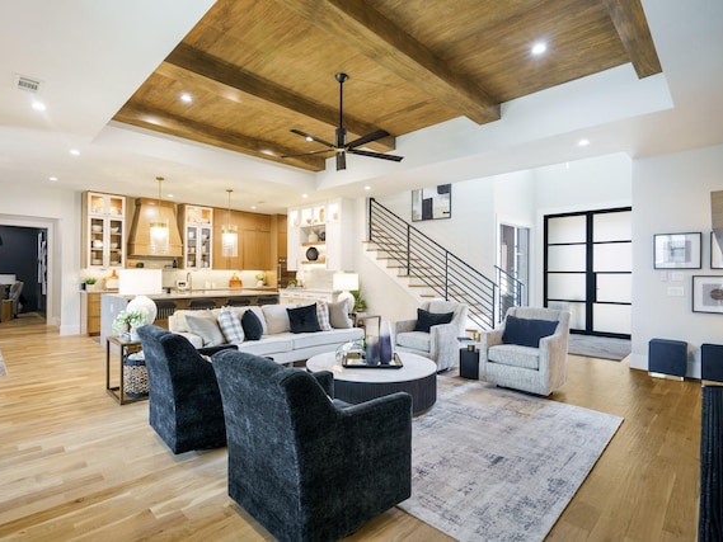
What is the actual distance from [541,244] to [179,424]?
8.46 m

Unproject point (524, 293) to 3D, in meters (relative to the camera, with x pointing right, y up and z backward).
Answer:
(3.69, -0.53, -9.35)

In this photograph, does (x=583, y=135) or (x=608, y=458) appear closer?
(x=608, y=458)

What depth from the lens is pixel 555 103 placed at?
4.49 meters

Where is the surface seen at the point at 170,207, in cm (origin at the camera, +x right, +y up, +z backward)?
(-438, 145, -904)

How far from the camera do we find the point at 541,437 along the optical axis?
333 cm

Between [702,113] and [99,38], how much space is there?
5.28 meters

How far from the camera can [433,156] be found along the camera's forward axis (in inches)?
222

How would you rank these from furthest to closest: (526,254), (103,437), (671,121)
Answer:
(526,254) > (671,121) > (103,437)

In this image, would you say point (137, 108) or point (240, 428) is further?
point (137, 108)

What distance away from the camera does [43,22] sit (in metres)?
2.53

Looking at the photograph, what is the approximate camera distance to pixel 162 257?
30.5ft

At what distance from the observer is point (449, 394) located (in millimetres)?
4382

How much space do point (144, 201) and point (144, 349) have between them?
6593 millimetres

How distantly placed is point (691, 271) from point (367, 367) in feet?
14.4

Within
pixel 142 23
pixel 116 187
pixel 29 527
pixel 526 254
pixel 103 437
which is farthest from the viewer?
pixel 526 254

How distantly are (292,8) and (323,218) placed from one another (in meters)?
6.03

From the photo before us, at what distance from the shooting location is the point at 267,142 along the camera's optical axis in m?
6.27

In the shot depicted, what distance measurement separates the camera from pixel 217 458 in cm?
287

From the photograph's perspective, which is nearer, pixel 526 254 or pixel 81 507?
pixel 81 507

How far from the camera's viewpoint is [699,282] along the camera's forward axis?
514 centimetres

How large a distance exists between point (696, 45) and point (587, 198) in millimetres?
5995

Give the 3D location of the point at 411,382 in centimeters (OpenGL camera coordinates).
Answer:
(43, -98, -355)
